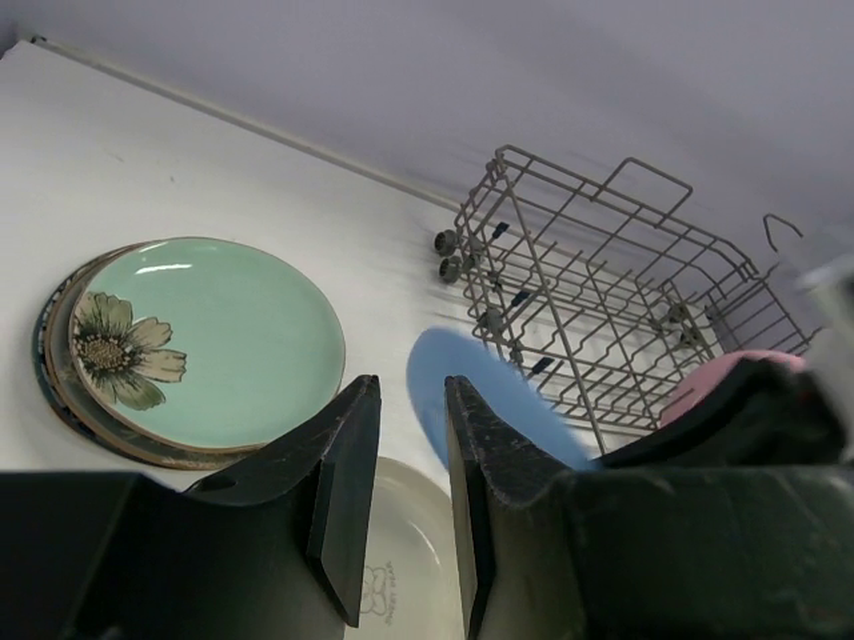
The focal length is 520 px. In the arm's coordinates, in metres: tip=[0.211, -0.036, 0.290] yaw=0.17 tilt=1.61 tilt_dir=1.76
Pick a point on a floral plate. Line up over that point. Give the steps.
Floral plate: at (63, 390)
Where the gripper would land: (219, 607)
Offset right in the image ~ -0.134 m
Offset up in the image ~ 0.106 m
Image right, in the arm's axes = (cos(yaw), sin(yaw)) = (cos(0.17), sin(0.17)) = (0.986, 0.169)
Image up, in the arm's axes = (-sin(yaw), cos(yaw)) = (-0.169, 0.986)
Move = offset right * image right + offset up * image up = -0.134 * (0.986, 0.169) + 0.106 * (-0.169, 0.986) = (-0.150, 0.082) m
New position = tip + move = (0.211, -0.036) + (-0.150, 0.082) = (0.061, 0.046) m
Length of the move = sqrt((-0.150)**2 + 0.082**2) = 0.171 m
Lined up before the move (within 0.02 m)? 0.171 >= 0.02, so no
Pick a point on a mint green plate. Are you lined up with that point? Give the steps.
Mint green plate: at (206, 343)
Where the gripper would land: (219, 607)
Offset right in the image ~ -0.061 m
Offset up in the image ~ 0.174 m
Image right, in the arm's axes = (cos(yaw), sin(yaw)) = (cos(0.17), sin(0.17)) = (0.986, 0.169)
Image up, in the arm's axes = (-sin(yaw), cos(yaw)) = (-0.169, 0.986)
Move = offset right * image right + offset up * image up = -0.061 * (0.986, 0.169) + 0.174 * (-0.169, 0.986) = (-0.090, 0.161) m
New position = tip + move = (0.211, -0.036) + (-0.090, 0.161) = (0.121, 0.125) m
Length of the move = sqrt((-0.090)**2 + 0.161**2) = 0.184 m
Lined up (within 0.02 m)? 0.184 >= 0.02, so no
